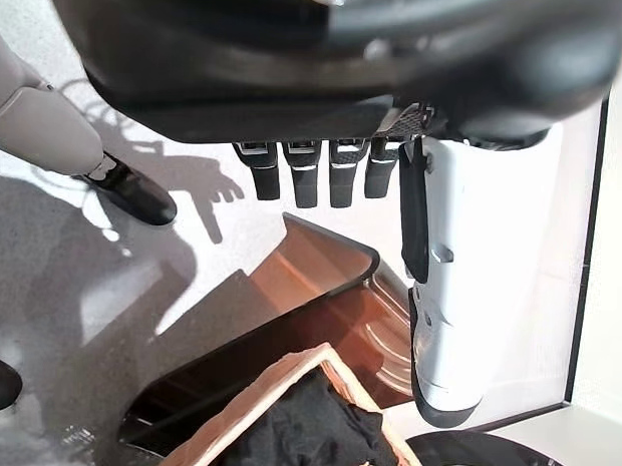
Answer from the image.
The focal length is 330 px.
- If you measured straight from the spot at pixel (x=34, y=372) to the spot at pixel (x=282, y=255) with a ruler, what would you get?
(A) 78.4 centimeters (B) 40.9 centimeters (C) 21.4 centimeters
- B
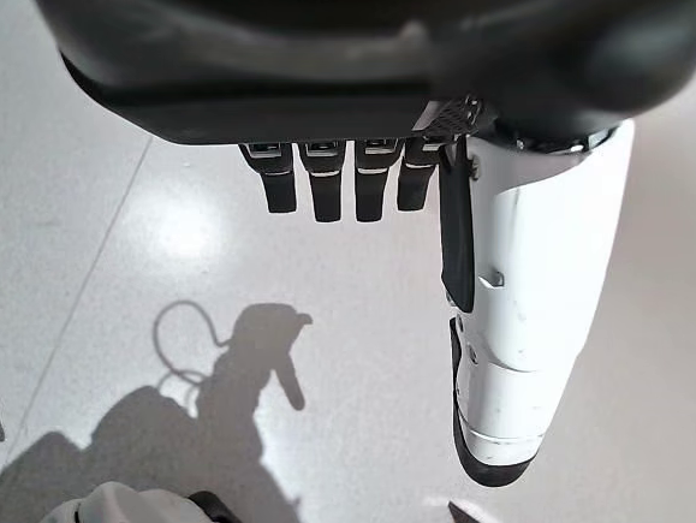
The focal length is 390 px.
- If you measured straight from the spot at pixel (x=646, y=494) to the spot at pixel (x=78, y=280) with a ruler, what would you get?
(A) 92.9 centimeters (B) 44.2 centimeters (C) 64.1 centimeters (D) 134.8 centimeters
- A
